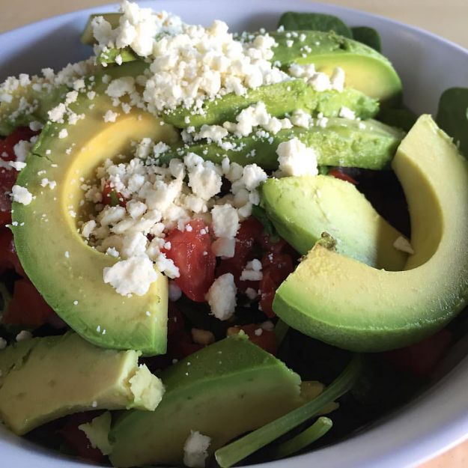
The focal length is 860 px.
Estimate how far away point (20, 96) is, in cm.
27.0
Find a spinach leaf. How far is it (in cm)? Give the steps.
Position in the image: (314, 22)
Endpoints: (280, 18), (350, 30)
Size in the image = √((350 − 280)² + (30 − 18)²) = 71 px
Physical size ≈ 2.6 cm
Depth = focal length × physical size / size in the image = 860 × 2.6 / 71 = 31.5 cm
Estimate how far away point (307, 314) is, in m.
0.215
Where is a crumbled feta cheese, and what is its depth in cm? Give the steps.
Position in the image: (131, 275)
Endpoints: (103, 278), (156, 273)
Size in the image = √((156 − 103)² + (278 − 273)²) = 53 px
Physical size ≈ 1.4 cm
Depth = focal length × physical size / size in the image = 860 × 1.4 / 53 = 22.7 cm
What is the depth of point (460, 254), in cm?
23.4
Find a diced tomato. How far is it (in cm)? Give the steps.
Position in the image: (192, 259)
Endpoints: (188, 222), (198, 302)
Size in the image = √((198 − 188)² + (302 − 222)²) = 81 px
Physical size ≈ 2.2 cm
Depth = focal length × physical size / size in the image = 860 × 2.2 / 81 = 23.4 cm
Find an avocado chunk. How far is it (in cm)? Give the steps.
Position in the image: (62, 217)
Endpoints: (80, 93), (98, 345)
Size in the image = √((98 − 80)² + (345 − 93)²) = 253 px
Physical size ≈ 6.8 cm
Depth = focal length × physical size / size in the image = 860 × 6.8 / 253 = 23.1 cm
